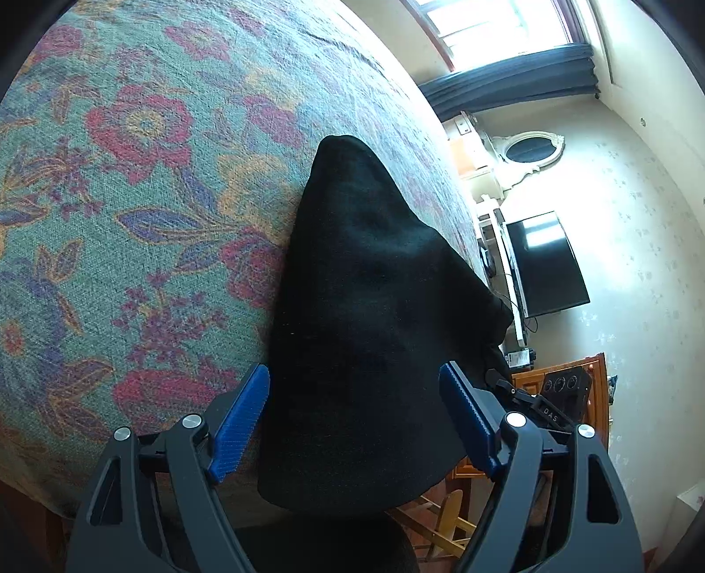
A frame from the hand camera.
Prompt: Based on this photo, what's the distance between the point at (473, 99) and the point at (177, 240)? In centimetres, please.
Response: It comes to 318.5 centimeters.

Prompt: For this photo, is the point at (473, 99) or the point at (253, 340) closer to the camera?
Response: The point at (253, 340) is nearer the lens.

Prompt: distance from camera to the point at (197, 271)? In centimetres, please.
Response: 9.3 centimeters or so.

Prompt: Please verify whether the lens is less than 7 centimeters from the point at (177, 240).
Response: no

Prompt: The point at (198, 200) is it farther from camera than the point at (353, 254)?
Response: no

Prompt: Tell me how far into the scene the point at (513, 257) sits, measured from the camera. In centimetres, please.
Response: I'd say 165.9 centimeters.

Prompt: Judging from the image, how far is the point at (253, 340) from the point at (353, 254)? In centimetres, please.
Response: Somewhere around 8.1 centimeters.

